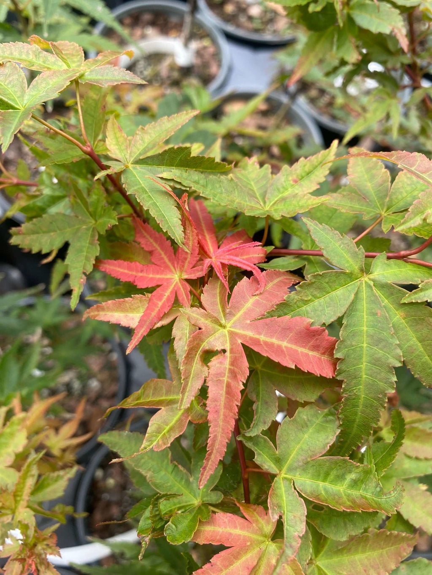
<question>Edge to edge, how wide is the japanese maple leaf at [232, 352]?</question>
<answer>5.6cm</answer>
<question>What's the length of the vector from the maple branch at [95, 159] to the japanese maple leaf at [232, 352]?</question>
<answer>9.0cm</answer>
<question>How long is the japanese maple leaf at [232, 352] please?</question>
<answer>7.9cm</answer>
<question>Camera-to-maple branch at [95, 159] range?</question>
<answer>22.4cm</answer>
